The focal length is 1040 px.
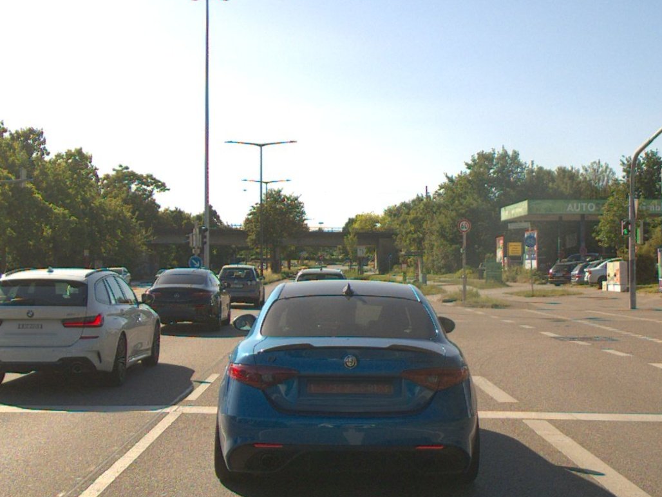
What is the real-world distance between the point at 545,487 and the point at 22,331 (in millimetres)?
6995

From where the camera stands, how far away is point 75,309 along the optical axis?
1217 cm

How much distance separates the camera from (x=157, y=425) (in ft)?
33.1

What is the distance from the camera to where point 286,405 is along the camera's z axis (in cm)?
647

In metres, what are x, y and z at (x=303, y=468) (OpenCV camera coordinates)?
(-0.17, 1.29, 6.35)

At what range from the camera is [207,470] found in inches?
312

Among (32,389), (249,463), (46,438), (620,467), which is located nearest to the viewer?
(249,463)

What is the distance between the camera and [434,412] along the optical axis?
6455 mm

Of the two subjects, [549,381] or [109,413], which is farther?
[549,381]

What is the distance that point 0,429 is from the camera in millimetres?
9776

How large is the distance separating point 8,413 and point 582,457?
592 cm

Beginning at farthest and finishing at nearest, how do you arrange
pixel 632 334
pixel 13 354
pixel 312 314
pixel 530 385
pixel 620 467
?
pixel 632 334, pixel 530 385, pixel 13 354, pixel 620 467, pixel 312 314

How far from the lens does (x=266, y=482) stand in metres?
6.30

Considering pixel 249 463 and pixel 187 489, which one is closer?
pixel 249 463

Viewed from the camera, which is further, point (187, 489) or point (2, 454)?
point (2, 454)

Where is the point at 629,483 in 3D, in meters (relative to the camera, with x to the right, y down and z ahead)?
(2.19, 1.64, 7.54)

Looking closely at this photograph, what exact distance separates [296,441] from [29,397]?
6.74 metres

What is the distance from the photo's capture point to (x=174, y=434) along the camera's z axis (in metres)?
9.53

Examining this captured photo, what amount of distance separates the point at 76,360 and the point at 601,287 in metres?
45.1

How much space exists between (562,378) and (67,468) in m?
8.53

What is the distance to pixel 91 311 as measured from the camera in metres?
12.4

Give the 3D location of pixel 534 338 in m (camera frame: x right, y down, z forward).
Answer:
(4.58, 1.92, 23.24)

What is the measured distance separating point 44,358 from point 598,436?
626 centimetres
